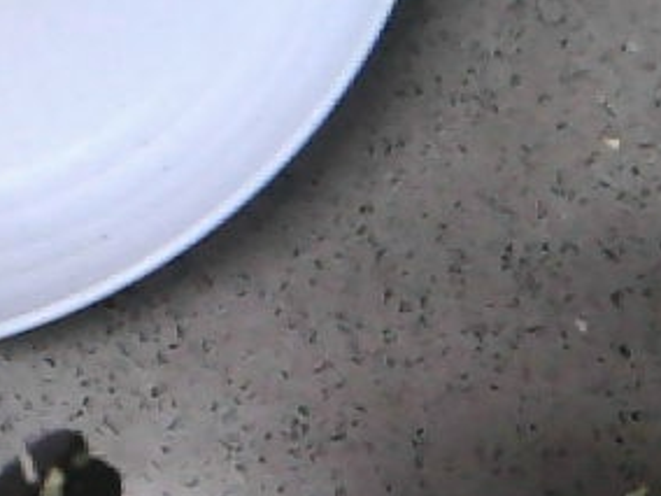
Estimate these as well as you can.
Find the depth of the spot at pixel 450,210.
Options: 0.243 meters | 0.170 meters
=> 0.243 meters
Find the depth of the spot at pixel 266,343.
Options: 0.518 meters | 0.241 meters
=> 0.241 meters
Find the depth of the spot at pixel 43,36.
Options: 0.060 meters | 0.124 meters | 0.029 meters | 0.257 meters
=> 0.257 meters
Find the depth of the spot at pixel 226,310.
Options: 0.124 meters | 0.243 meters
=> 0.243 meters
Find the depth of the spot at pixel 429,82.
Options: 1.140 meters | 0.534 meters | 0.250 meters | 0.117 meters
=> 0.250 meters
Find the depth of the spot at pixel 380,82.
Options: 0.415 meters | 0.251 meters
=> 0.251 meters
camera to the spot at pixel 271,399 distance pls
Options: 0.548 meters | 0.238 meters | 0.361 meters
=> 0.238 meters
